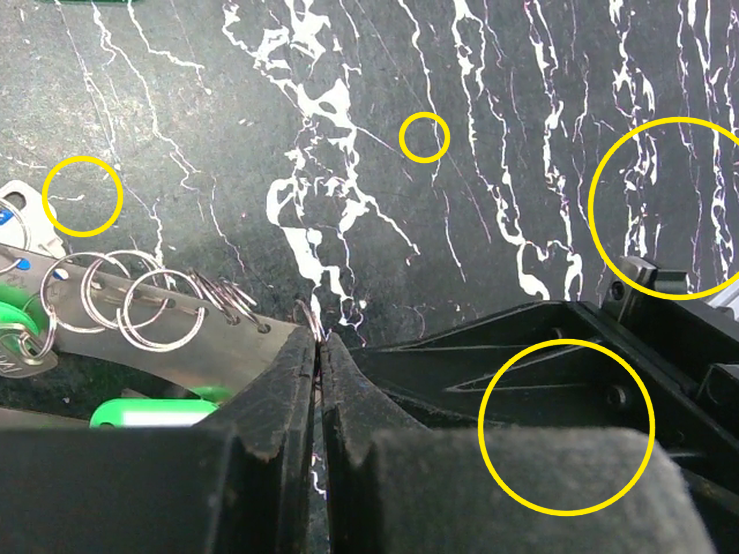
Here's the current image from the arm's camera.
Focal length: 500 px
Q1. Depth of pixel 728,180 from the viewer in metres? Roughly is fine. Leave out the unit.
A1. 0.48

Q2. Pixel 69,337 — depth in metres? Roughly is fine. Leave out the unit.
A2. 0.17

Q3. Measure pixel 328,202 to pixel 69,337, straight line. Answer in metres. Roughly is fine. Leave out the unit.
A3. 0.12

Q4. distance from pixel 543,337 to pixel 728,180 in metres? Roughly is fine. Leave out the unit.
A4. 0.42

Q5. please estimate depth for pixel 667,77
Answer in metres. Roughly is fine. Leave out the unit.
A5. 0.40

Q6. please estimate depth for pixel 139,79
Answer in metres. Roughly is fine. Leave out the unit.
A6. 0.18

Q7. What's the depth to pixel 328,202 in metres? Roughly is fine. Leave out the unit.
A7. 0.23

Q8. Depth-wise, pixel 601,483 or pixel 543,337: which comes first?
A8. pixel 601,483

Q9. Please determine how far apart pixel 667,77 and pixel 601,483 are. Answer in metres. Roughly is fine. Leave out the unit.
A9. 0.46

